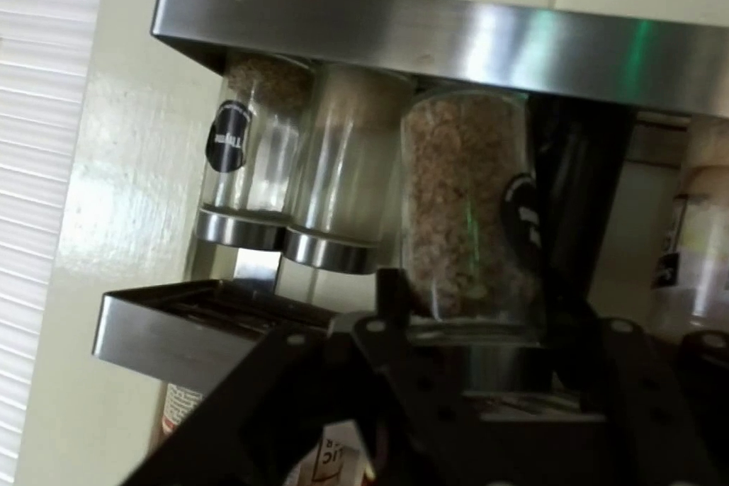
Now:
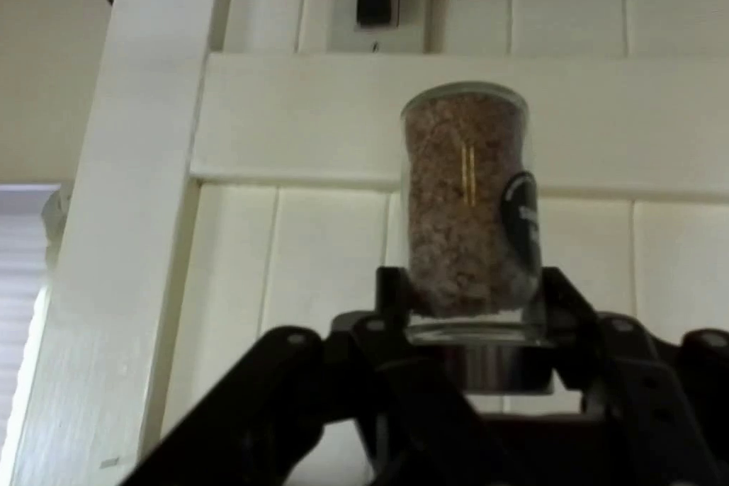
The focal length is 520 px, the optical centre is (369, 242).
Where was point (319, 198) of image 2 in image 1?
out of view
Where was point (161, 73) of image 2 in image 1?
out of view
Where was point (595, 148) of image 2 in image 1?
out of view
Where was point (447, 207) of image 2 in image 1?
moved
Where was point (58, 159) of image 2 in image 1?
out of view
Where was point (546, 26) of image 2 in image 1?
out of view
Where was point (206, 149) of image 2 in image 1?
out of view
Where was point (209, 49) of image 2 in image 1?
out of view
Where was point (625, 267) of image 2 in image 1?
out of view
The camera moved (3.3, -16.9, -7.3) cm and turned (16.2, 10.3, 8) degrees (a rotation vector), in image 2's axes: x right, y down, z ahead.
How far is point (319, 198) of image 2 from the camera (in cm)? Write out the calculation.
Same point in image 1: out of view, so can't triangulate
Depth by eye ≈ 38.9 cm
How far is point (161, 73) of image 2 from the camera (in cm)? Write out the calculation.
Same point in image 1: out of view, so can't triangulate
Depth by eye ≈ 42.1 cm
